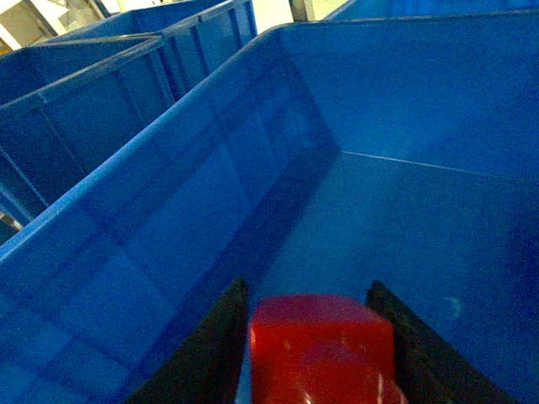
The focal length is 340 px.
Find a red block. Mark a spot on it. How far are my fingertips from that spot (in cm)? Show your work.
Where the fingertips would meet: pixel (304, 286), depth ≈ 10.1 cm
Red block: pixel (320, 348), depth ≈ 7.4 cm
Ahead = object depth - fingertip depth = 7.4 - 10.1 = -2.7 cm
Right of the fingertips ≈ 0.1 cm
Down from the fingertips ≈ 0.8 cm
Distance = √(ahead² + right² + down²) = √((-2.7)² + 0.1² + 0.8²) = 2.8 cm
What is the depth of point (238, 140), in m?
0.354
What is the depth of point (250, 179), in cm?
38.8
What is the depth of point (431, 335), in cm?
7.6
